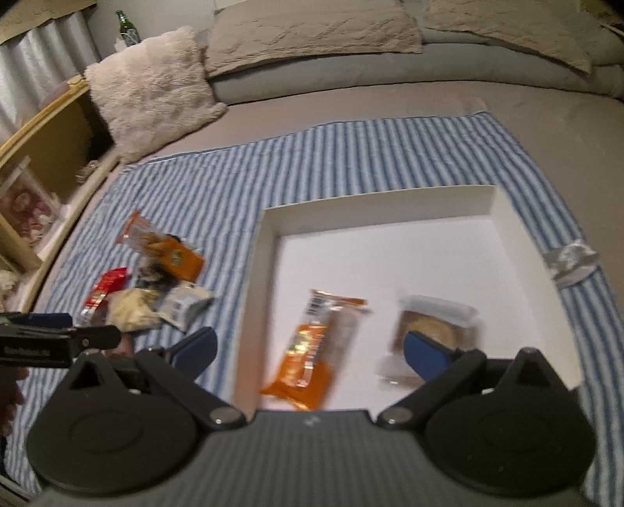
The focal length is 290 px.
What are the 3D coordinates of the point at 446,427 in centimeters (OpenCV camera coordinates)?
(2.8, 3.4, 4.9)

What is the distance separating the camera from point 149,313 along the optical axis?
0.34 m

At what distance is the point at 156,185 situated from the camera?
1.858 ft

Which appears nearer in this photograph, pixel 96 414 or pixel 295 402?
pixel 96 414

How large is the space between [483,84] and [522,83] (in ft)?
0.53

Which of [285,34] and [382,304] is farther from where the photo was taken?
[285,34]

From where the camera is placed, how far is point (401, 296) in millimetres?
301

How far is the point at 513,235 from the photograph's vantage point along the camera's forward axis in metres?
0.27

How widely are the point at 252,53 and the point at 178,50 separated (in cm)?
22.7

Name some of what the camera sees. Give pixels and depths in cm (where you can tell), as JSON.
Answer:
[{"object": "white tray", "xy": [502, 218], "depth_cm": 29.2}, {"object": "clear-wrapped round pastry", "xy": [437, 324]}, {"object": "orange wrapped bar", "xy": [312, 347], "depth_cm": 25.8}]

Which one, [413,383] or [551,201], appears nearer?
[413,383]

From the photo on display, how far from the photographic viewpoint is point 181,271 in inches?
14.37

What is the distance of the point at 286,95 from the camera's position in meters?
0.78

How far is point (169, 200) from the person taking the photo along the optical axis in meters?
0.53

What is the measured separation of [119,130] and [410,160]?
2.506 ft

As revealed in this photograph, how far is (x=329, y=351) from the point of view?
0.26 meters

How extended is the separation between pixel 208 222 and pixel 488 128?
55.2 centimetres

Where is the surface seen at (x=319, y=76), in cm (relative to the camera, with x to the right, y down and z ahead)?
(2.3, -56.2, 72.3)
